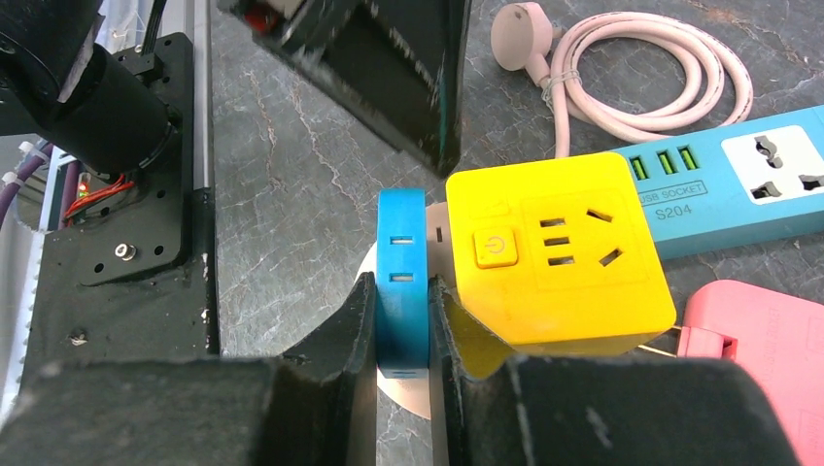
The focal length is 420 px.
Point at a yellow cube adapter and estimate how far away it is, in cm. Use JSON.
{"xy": [559, 274], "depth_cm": 12.2}
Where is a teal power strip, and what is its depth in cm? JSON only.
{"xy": [728, 180], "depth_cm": 18.2}
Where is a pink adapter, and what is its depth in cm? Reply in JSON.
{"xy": [750, 325], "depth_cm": 17.1}
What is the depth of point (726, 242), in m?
0.190
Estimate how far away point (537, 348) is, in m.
0.119
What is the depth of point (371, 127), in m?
0.140
